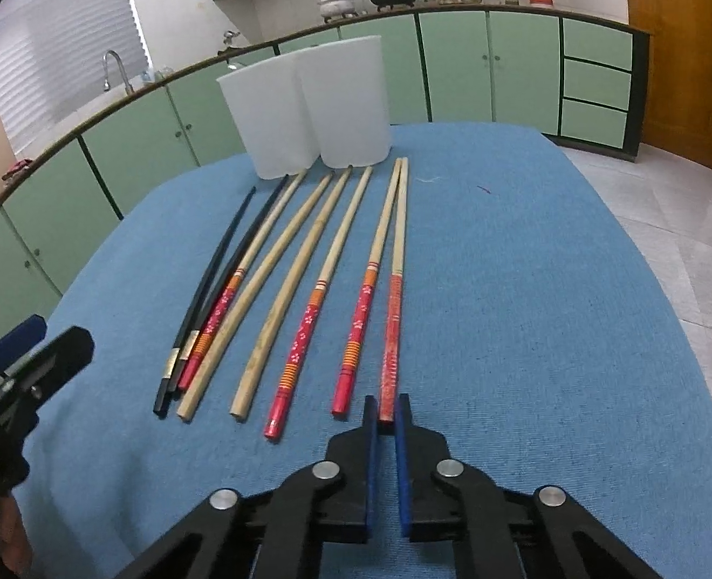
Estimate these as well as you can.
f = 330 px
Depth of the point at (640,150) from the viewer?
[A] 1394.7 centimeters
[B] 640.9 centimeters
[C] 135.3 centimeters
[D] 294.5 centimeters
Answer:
[C]
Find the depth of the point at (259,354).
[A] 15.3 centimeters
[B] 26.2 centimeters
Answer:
[A]
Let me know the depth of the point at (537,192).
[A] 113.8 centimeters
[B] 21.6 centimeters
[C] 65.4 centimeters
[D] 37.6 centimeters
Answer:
[B]
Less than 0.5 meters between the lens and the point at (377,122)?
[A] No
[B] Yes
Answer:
[B]
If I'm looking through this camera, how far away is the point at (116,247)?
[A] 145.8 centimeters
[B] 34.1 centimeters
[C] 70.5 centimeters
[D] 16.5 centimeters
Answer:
[B]
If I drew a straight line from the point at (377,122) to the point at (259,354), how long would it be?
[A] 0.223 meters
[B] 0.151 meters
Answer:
[A]
